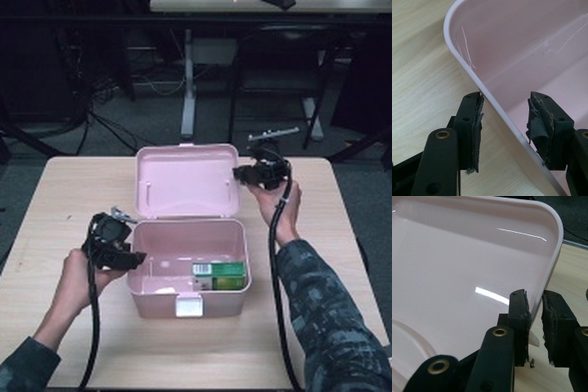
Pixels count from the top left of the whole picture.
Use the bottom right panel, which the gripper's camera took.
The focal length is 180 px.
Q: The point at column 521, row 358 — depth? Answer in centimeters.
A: approx. 7.7 centimeters
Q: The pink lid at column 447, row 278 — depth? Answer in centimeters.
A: approx. 20.1 centimeters
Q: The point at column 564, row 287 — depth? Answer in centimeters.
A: approx. 27.7 centimeters
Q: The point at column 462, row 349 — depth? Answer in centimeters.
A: approx. 17.4 centimeters
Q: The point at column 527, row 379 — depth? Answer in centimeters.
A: approx. 22.4 centimeters
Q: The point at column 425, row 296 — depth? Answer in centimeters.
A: approx. 20.7 centimeters
